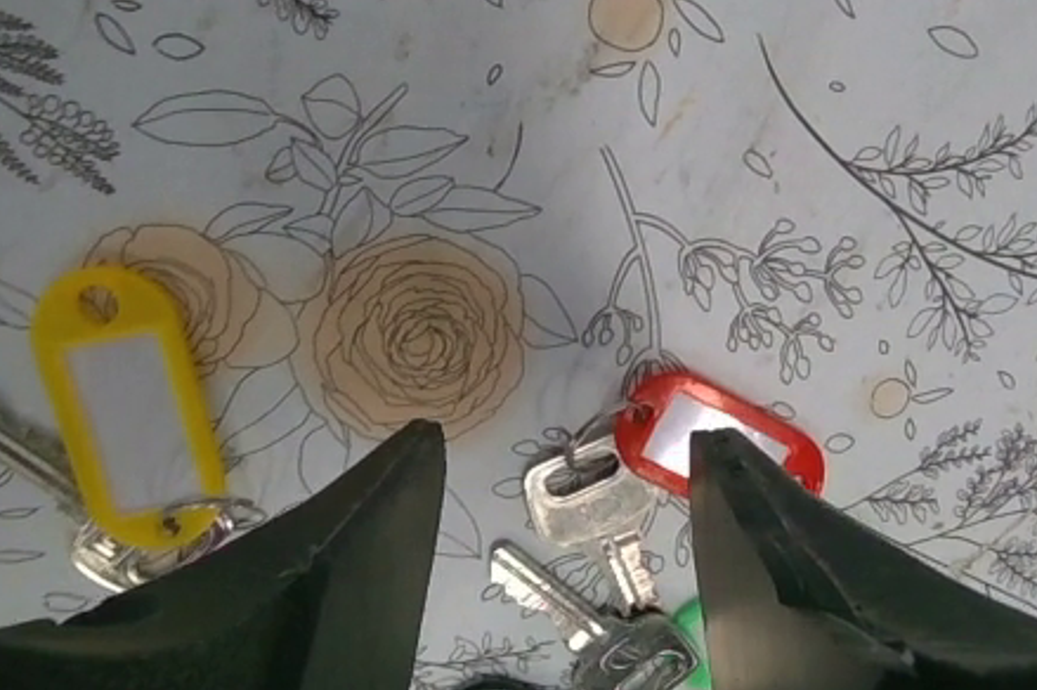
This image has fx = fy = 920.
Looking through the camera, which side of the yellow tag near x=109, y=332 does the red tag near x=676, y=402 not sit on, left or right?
left
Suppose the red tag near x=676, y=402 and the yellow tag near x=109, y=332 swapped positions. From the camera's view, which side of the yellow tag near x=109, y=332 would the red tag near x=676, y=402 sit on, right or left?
left
